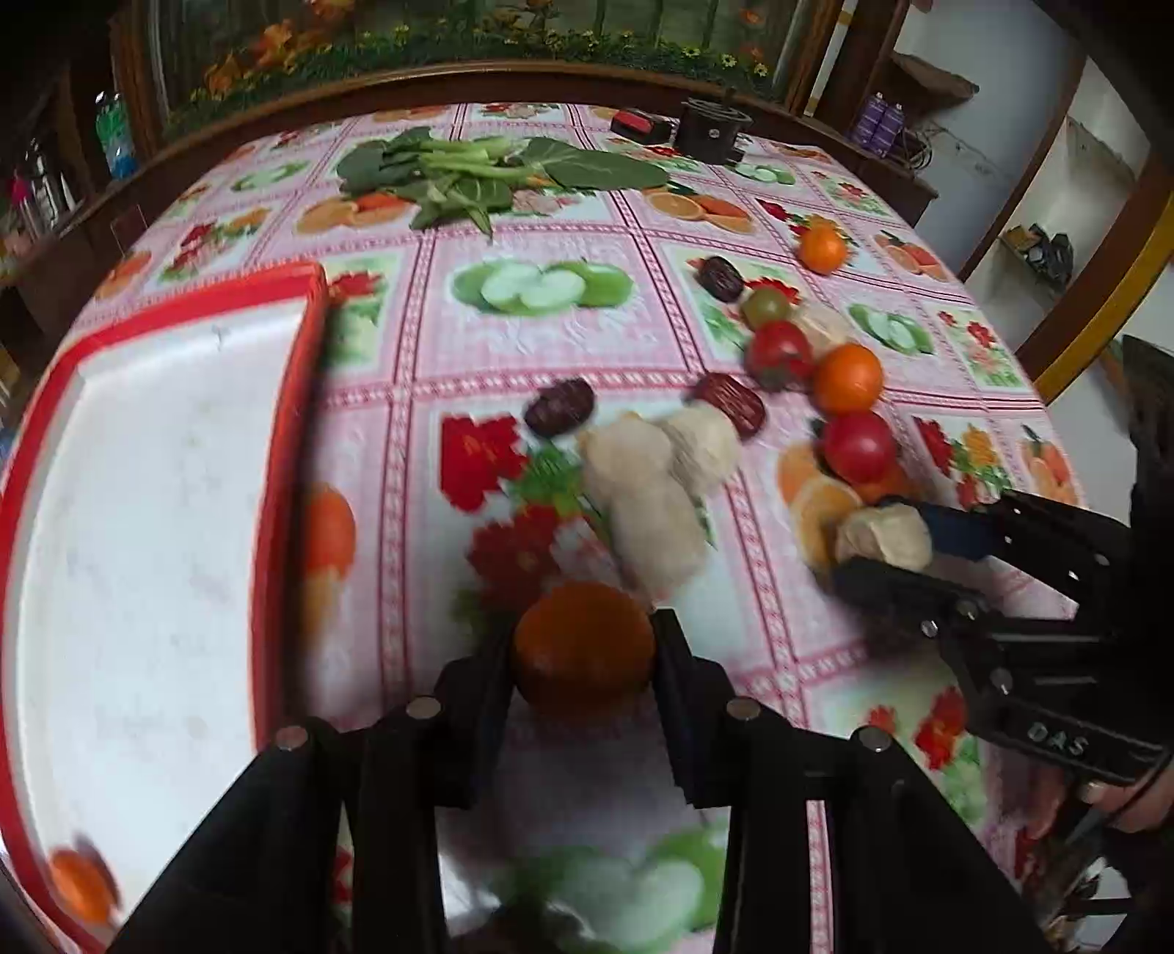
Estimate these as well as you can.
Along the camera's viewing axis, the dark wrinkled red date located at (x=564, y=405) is 148 mm out.
